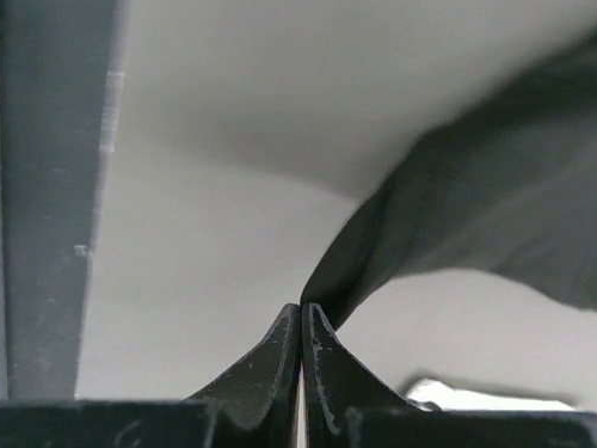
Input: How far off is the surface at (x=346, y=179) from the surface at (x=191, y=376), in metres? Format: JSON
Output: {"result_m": 0.160}
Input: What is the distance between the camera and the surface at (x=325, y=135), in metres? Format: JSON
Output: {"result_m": 0.182}
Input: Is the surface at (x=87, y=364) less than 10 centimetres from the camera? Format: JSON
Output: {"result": false}
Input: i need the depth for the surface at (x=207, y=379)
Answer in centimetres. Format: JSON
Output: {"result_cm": 28.0}
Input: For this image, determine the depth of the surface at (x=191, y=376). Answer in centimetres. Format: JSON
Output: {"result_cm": 27.7}
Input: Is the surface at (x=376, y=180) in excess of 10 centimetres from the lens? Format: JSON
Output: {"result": true}
